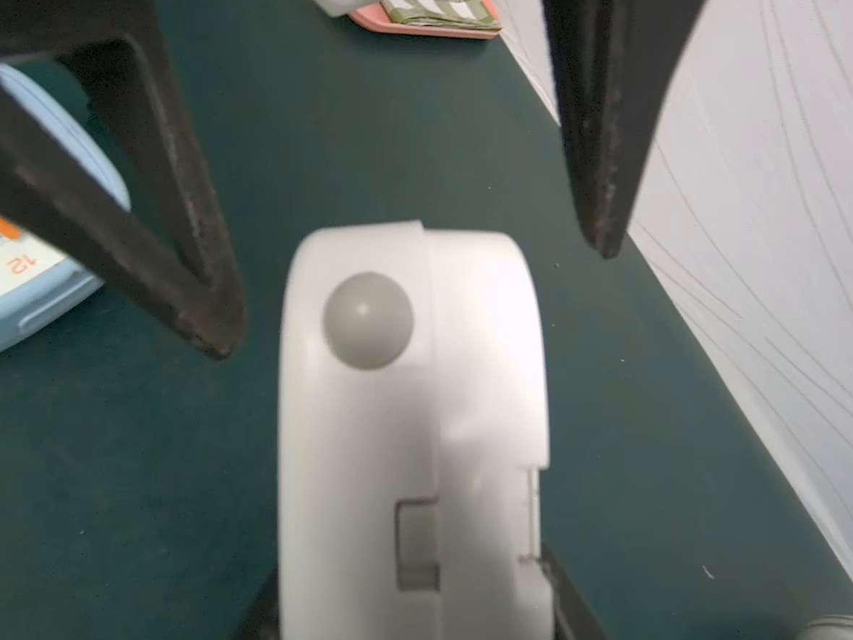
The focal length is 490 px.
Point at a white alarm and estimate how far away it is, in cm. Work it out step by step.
Position in the image: (413, 394)
Opposite edges: (277, 479), (538, 479)
Size in pixels = 538 − 277 = 261 px
Physical size ≈ 3.8 cm
Distance = focal length × physical size / size in pixels = 490 × 3.8 / 261 = 7.1 cm
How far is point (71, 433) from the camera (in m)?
0.195
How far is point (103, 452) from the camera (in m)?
0.199
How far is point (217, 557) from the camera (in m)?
0.208
